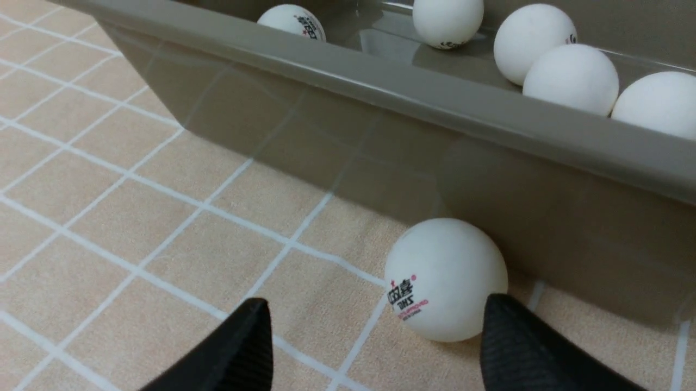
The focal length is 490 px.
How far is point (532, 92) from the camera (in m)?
0.228
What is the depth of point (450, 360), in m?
0.168
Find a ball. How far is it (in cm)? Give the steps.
Pixel: (446, 270)
Opposite edges: (411, 329), (475, 227)
Size in the image = sqrt((475 - 411)**2 + (329 - 227)**2) = 120 px
Physical size ~ 3.9 cm
Depth = focal length * physical size / size in the image = 490 * 3.9 / 120 = 15.9 cm
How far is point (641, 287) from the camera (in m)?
0.150
